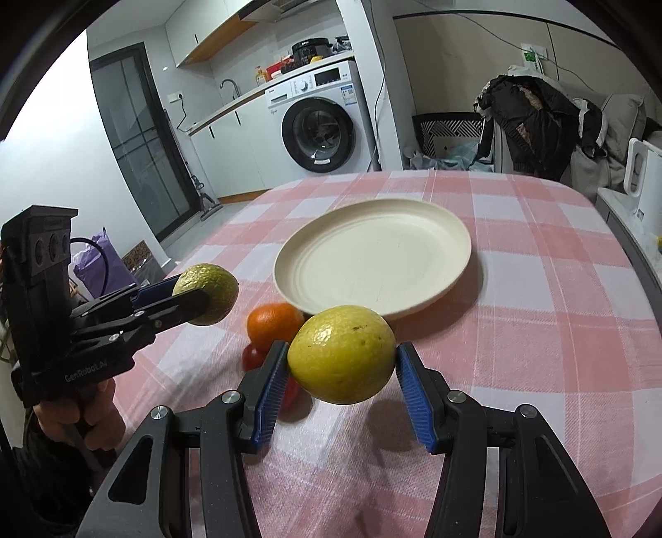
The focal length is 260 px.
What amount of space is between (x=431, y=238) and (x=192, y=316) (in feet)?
0.76

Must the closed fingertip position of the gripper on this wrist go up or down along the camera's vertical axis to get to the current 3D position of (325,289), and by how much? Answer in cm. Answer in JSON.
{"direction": "up", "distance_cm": 3.2}

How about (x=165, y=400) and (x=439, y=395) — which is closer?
(x=439, y=395)

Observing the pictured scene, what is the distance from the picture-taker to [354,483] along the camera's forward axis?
0.11 metres

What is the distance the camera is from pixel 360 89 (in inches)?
43.15

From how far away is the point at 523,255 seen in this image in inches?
8.19

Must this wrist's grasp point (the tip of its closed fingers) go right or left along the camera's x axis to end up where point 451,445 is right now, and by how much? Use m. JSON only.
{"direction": "right", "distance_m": 0.031}

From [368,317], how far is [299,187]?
460mm

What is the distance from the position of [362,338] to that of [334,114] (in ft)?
4.71

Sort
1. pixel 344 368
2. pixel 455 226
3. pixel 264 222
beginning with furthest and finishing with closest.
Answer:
pixel 264 222 > pixel 455 226 > pixel 344 368

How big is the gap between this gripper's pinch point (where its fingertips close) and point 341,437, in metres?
0.06

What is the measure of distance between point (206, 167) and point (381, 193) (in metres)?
2.53

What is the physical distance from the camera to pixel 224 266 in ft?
1.08

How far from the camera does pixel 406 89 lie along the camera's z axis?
135.7 centimetres

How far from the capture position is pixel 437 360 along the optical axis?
0.16m

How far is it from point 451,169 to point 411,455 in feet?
4.84

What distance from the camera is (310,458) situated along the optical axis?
0.422 feet

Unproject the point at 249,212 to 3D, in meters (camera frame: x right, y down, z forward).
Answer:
(-0.186, -0.144, 0.467)

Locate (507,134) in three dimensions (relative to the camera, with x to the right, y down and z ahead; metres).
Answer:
(0.608, -0.558, 0.667)

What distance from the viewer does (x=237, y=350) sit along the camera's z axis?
20.8cm

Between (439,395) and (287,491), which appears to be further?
(287,491)

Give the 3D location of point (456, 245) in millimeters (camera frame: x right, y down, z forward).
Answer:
(110, -38, 226)

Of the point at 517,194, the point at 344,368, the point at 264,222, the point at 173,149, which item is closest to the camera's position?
the point at 344,368

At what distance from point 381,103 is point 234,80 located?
1.83 meters

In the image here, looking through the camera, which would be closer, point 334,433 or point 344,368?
point 344,368

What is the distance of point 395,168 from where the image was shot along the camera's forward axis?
4.346 feet

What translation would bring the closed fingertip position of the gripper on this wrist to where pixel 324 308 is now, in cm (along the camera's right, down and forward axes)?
(-1.7, -1.6, 9.1)
